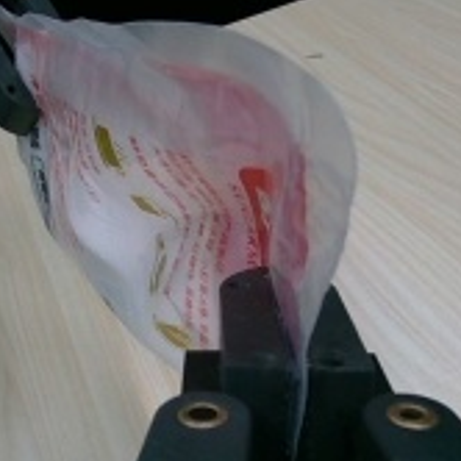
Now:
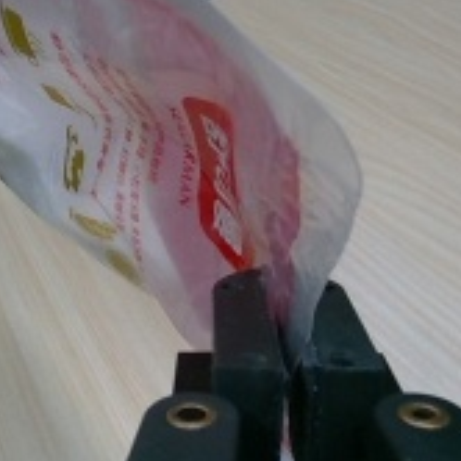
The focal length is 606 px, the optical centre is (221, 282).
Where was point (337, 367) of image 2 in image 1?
on the gripper
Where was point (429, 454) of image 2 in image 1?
on the gripper
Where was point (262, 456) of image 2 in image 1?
on the gripper
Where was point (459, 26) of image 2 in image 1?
out of view
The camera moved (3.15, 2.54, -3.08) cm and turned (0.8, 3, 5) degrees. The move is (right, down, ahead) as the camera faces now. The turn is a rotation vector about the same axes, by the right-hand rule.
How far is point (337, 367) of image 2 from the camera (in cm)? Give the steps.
Match in image 1: it moves with the camera, so can't triangulate
Depth ≈ 7.8 cm
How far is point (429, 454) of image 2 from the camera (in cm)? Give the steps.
Match in image 1: it moves with the camera, so can't triangulate
Depth ≈ 6.3 cm
